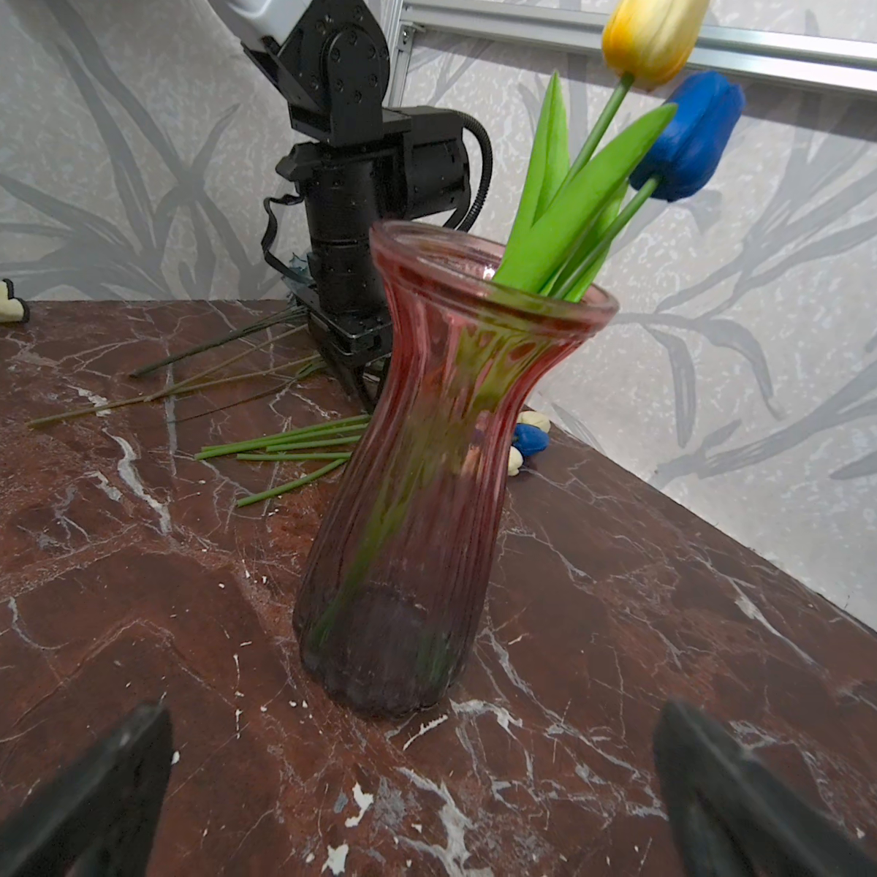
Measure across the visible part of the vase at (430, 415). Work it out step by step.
Real size ≈ 22.4 cm
Opposite edges: (317, 681), (502, 250)
Size in pixels = √((502 − 317)² + (681 − 250)²) = 469 px
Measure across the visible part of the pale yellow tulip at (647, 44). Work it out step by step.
Real size ≈ 3.4 cm
Opposite edges: (602, 44), (694, 44)
Size in pixels = 694 − 602 = 92 px
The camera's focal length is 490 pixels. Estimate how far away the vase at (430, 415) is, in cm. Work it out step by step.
Distance from the camera = focal length × real size ÷ size in pixels = 490 × 22.4 ÷ 469 = 23.4 cm
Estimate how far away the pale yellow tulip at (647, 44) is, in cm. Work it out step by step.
Distance from the camera = focal length × real size ÷ size in pixels = 490 × 3.4 ÷ 92 = 18.1 cm
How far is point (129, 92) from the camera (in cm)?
57.7
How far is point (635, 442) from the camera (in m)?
0.618
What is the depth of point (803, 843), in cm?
6.0
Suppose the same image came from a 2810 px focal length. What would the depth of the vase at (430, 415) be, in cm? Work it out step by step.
Distance from the camera = focal length × real size ÷ size in pixels = 2810 × 22.4 ÷ 469 = 134.2 cm
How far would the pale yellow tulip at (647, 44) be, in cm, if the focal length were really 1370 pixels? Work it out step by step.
Distance from the camera = focal length × real size ÷ size in pixels = 1370 × 3.4 ÷ 92 = 50.6 cm
